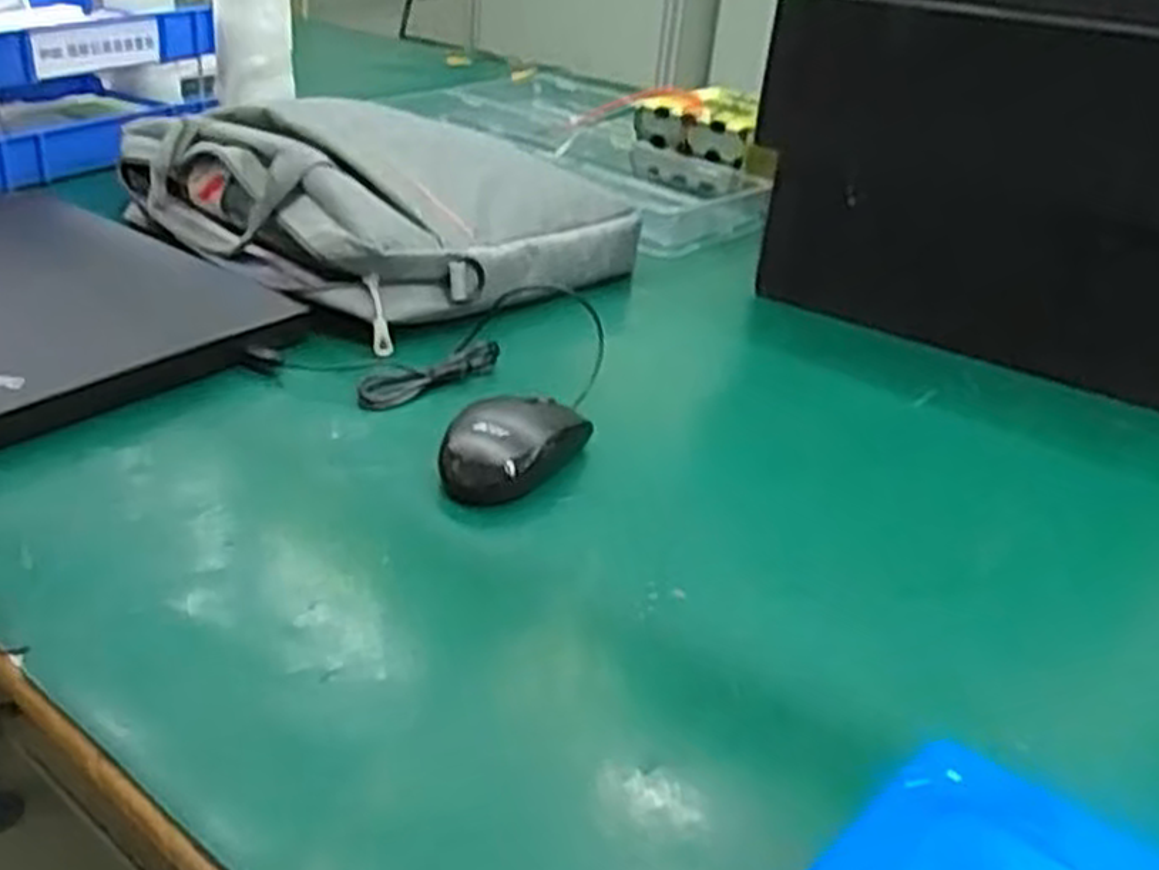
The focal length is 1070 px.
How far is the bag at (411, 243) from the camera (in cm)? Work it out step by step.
Edges: (124, 132), (624, 279)
Physical size ≈ 44.0 cm
Size in pixels = sqrt((624 - 124)^2 + (279 - 132)^2) = 521 px
Distance from the camera = focal length * physical size / size in pixels = 1070 * 44.0 / 521 = 90.4 cm
